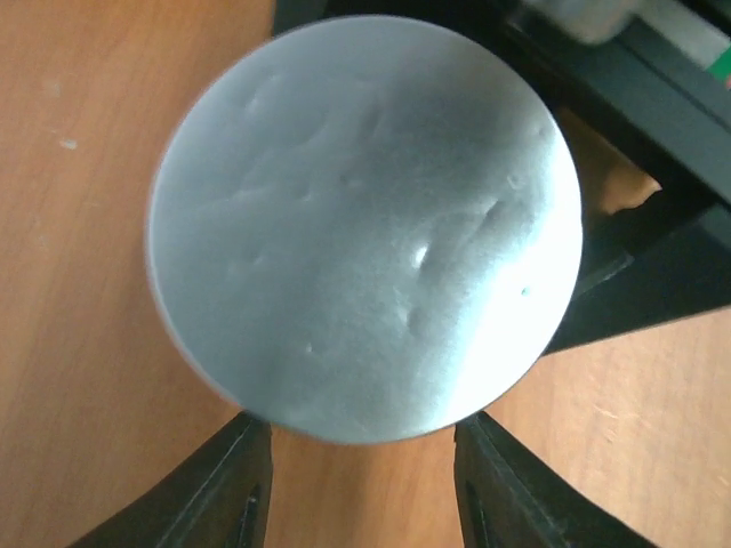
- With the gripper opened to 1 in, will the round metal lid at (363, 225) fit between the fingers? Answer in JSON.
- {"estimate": false}
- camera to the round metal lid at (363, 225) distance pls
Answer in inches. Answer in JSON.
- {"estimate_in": 3}
